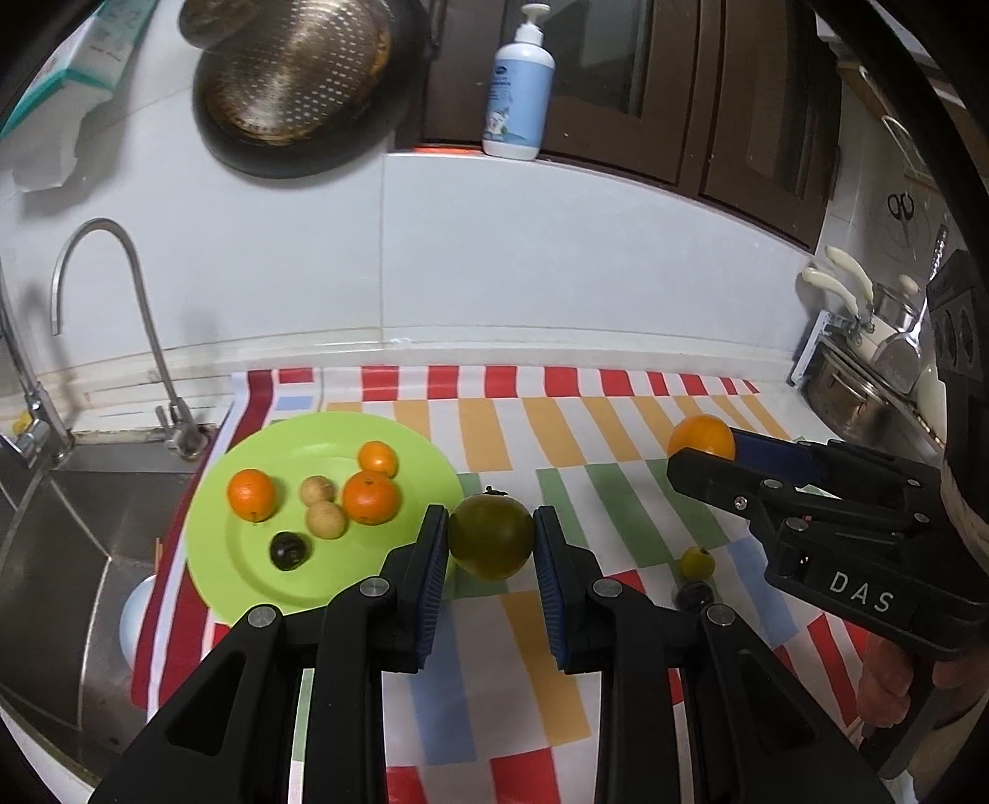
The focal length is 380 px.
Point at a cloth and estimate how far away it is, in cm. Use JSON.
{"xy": [556, 446], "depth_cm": 36.3}
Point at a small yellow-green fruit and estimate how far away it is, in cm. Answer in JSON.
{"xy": [696, 561], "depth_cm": 24.1}
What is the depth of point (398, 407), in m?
0.384
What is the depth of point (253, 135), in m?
0.202
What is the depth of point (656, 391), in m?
0.463
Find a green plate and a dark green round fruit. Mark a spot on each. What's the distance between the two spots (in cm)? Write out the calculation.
Green plate: at (246, 587), depth ≈ 19.7 cm
Dark green round fruit: at (491, 537), depth ≈ 10.5 cm
Difference across the image ≈ 18.0 cm
Depth difference = 19.7 - 10.5 = 9.2 cm
Total distance = sqrt(difference across the image^2 + depth difference^2) = sqrt(18.0^2 + 9.2^2) = 20.2 cm
